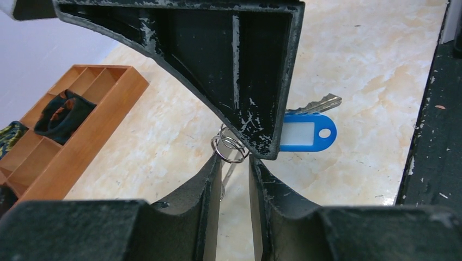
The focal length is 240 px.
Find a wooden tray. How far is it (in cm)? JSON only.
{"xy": [117, 89], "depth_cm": 40.2}
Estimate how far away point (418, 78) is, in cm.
23.0
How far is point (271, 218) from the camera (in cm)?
7.2
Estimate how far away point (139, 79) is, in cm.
43.2
